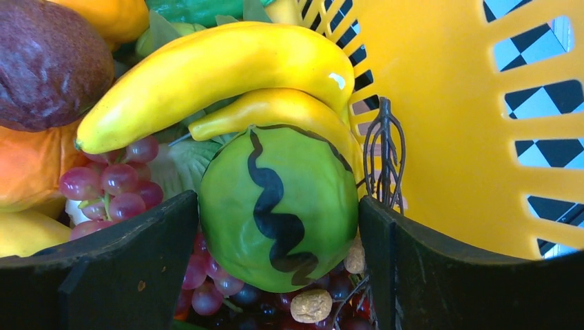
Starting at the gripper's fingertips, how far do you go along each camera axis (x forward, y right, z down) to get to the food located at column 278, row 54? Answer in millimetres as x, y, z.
(2, 1, -74)
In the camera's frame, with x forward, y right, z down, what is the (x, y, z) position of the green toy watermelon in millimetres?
(115, -4, 15)
